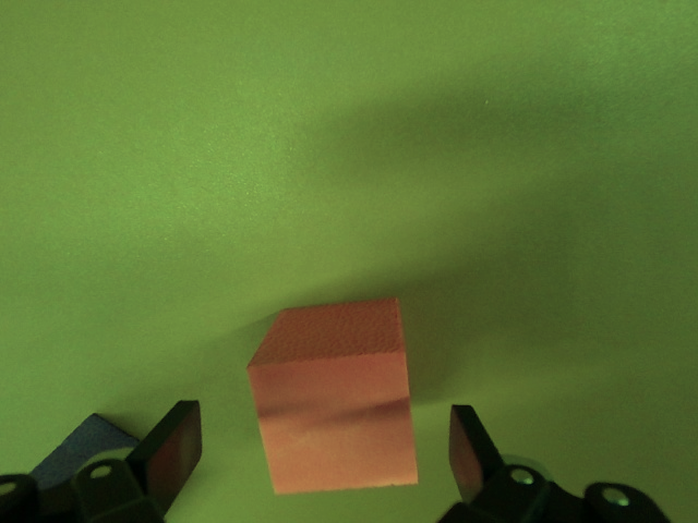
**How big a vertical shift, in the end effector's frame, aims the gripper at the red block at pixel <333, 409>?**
Up 0.3 inches

